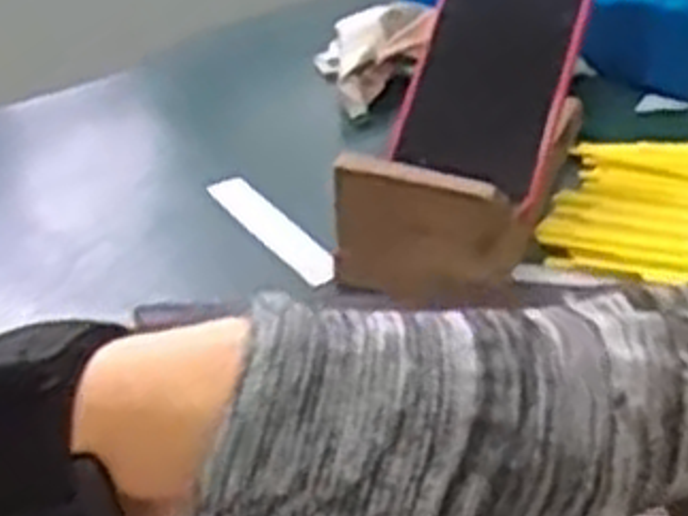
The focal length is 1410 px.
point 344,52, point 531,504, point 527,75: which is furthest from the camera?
point 344,52

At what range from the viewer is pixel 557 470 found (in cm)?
26.5

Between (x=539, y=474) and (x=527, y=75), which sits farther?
(x=527, y=75)

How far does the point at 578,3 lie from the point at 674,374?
0.491 metres

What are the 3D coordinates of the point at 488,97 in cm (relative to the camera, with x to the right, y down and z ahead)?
(7.5, -8.3, 72.6)

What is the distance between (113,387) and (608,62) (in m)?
0.634

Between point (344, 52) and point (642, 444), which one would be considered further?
point (344, 52)

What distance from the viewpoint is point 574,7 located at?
733mm

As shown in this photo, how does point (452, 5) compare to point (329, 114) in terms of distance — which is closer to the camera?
point (452, 5)

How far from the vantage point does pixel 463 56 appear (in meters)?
0.736

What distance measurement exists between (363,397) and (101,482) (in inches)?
2.14

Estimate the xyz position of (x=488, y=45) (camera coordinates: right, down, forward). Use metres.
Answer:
(0.076, -0.112, 0.737)

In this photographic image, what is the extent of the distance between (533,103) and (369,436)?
476mm

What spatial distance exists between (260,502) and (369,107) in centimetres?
57.8

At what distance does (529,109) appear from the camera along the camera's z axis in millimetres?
722

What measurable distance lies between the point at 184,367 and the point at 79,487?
0.031 m

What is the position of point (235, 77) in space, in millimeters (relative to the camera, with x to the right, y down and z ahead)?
(-67, -112, 887)

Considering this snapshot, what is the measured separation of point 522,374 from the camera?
27.5 centimetres

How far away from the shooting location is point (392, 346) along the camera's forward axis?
0.280 metres

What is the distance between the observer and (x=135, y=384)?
0.914ft

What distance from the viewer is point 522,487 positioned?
0.265 metres

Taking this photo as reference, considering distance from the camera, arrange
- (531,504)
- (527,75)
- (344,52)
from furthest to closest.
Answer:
1. (344,52)
2. (527,75)
3. (531,504)

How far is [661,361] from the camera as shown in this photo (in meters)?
0.277
